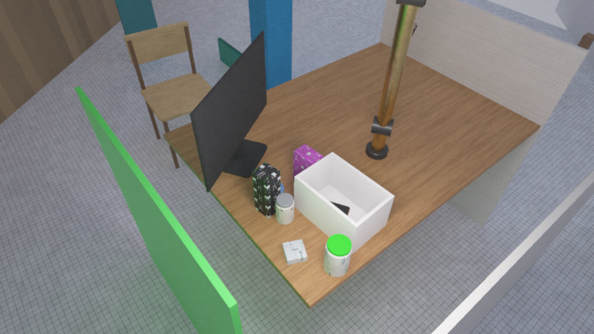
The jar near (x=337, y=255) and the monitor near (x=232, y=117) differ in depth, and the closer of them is the jar.
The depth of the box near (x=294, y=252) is 4.4ft.
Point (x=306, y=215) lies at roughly 4.9ft from the camera.
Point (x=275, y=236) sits 4.7ft from the camera.
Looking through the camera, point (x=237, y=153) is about 5.5ft away.
